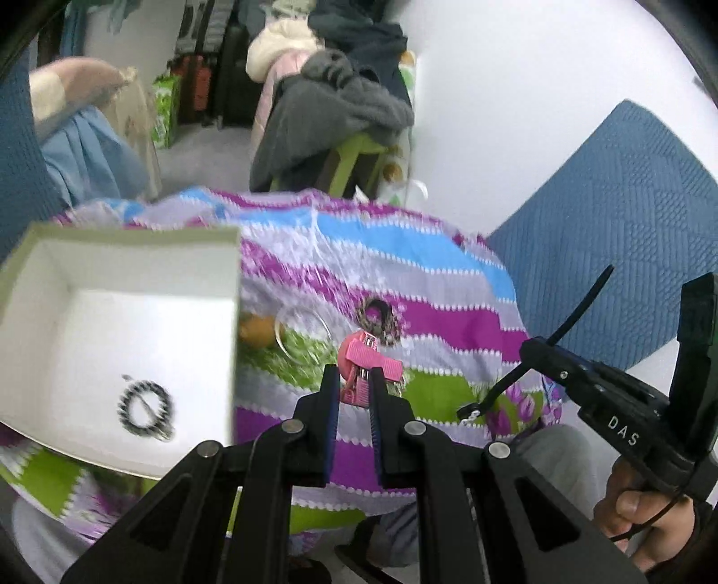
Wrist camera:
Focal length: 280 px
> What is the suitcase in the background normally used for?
It is normally used to carry clothes and belongings when travelling.
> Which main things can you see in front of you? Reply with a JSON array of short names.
["open box", "beaded ring-shaped item", "pink strap-like item", "clear ring", "orange-brown rounded object", "dark metallic bunch", "striped cloth", "pile of clothes", "green stool or chair", "suitcase"]
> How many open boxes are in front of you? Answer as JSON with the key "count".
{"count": 1}
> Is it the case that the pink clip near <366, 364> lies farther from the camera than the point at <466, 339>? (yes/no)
no
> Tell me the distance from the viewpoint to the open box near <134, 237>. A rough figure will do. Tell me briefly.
16 cm or so.
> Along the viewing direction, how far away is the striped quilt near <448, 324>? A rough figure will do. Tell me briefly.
Close to 37 cm.
